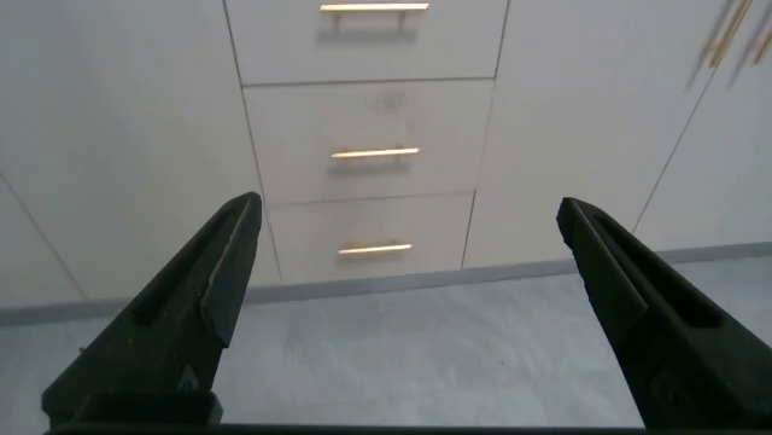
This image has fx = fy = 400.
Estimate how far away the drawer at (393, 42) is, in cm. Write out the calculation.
True size ≈ 37.3 cm
Opposite edges: (234, 42), (499, 42)
Apparent size = 499 - 234 = 265 px
Distance from the camera = focal length · true size / apparent size = 400 · 37.3 / 265 = 56.3 cm
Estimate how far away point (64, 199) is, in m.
0.623
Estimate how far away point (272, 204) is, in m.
0.688
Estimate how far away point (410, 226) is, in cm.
76.9
